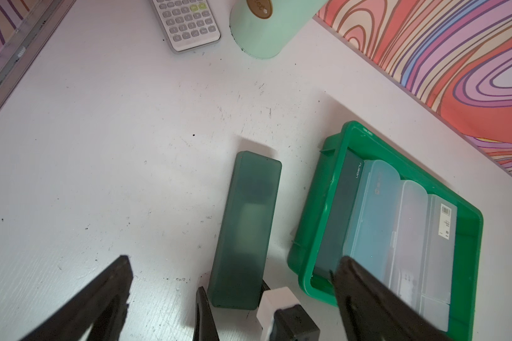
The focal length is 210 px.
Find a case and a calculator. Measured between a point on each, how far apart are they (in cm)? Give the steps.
Case: at (247, 225), depth ≈ 29.8 cm
Calculator: at (181, 4), depth ≈ 31.1 cm
Gap across the image ≈ 31.4 cm
Depth gap = 31.1 − 29.8 = 1.3 cm
Total distance = √(gap across the image² + depth gap²) = √(31.4² + 1.3²) = 31.4 cm
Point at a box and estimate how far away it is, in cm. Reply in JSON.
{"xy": [321, 211], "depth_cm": 29.9}
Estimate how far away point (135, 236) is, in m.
0.269
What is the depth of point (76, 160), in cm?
25.8
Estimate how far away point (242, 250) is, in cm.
29.0
